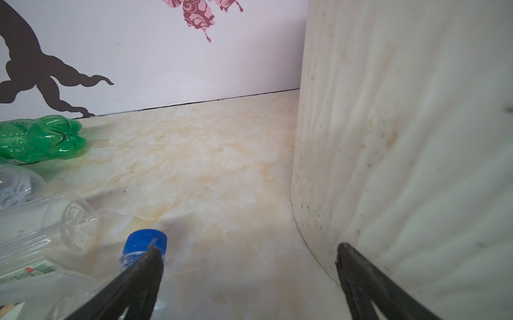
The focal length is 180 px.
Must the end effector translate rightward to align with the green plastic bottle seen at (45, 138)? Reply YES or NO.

NO

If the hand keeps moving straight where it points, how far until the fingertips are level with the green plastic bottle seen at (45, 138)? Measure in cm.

17.3cm

